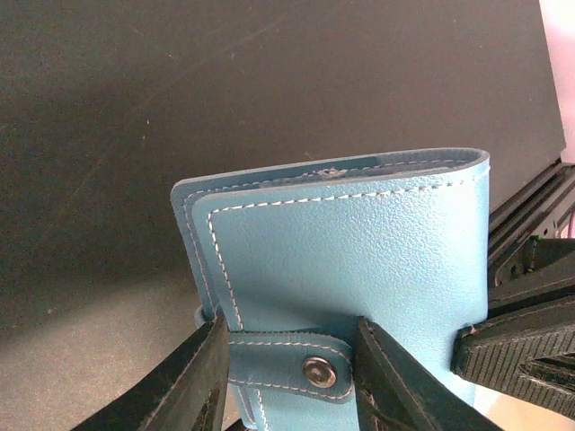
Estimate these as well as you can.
Operator: the depth at the point at column 302, row 404?
Robot: about 10.3 centimetres
Operator: How far is the point at column 19, row 379 from me, looking through this camera?
Robot: about 13.3 centimetres
Operator: what depth is the point at column 485, row 332 at
Robot: about 9.6 centimetres
Operator: Estimate how far from the lens the point at column 119, row 89 is.
Robot: about 16.0 centimetres
Operator: distance from camera to the point at column 465, row 225?
Robot: about 8.3 centimetres
